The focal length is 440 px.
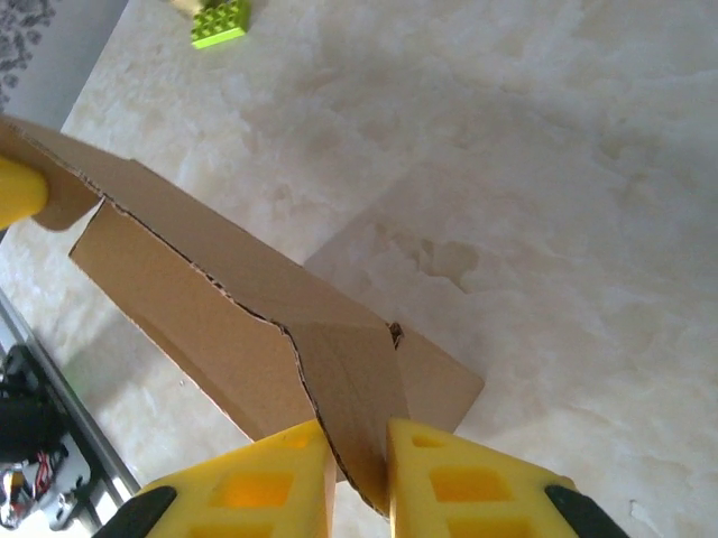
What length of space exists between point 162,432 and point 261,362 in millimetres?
257

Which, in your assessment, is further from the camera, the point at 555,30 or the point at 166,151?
the point at 166,151

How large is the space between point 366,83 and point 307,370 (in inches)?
11.88

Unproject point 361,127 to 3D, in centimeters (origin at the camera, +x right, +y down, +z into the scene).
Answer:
(0.2, -10.9, 32.6)

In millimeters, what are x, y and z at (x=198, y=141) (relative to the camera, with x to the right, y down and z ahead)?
(-150, -123, 408)

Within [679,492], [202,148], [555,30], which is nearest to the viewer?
[679,492]

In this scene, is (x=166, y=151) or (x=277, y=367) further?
(x=166, y=151)

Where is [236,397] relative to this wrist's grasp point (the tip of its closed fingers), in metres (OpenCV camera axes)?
(-0.043, 0.007, 0.057)

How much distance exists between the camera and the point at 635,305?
0.735ft

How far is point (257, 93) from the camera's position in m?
0.385

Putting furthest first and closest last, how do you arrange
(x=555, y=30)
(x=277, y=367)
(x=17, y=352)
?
(x=17, y=352), (x=555, y=30), (x=277, y=367)

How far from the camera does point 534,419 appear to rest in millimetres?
234

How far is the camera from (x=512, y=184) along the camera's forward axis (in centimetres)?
26.6

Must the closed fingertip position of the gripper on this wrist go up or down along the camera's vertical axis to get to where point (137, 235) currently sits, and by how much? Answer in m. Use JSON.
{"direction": "up", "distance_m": 0.051}

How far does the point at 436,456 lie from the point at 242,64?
416 mm

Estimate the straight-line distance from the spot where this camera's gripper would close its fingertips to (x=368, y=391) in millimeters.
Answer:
10

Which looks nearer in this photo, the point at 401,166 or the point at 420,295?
the point at 420,295

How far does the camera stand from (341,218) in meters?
0.318

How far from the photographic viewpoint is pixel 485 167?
27.6 centimetres

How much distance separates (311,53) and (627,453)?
35.5 centimetres

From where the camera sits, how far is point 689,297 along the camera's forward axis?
214 mm

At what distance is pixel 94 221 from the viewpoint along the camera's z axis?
18.6cm

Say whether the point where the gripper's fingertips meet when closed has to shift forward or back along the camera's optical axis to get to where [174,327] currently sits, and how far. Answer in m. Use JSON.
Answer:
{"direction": "forward", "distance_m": 0.072}

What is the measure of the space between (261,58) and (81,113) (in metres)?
0.274

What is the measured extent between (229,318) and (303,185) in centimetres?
19.8

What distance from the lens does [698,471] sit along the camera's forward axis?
0.200 metres

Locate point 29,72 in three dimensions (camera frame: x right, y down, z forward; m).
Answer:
(-0.404, -0.247, 0.535)
